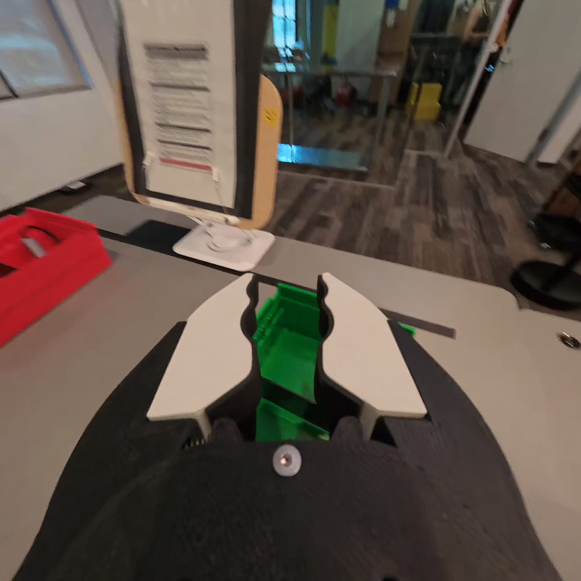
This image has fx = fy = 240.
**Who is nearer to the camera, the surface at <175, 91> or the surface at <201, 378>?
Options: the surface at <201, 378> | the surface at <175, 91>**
the surface at <201, 378>

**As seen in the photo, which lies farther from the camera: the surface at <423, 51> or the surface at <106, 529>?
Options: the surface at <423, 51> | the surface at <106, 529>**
the surface at <423, 51>

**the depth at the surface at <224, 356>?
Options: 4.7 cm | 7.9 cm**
7.9 cm

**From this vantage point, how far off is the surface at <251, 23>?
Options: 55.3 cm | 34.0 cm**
34.0 cm

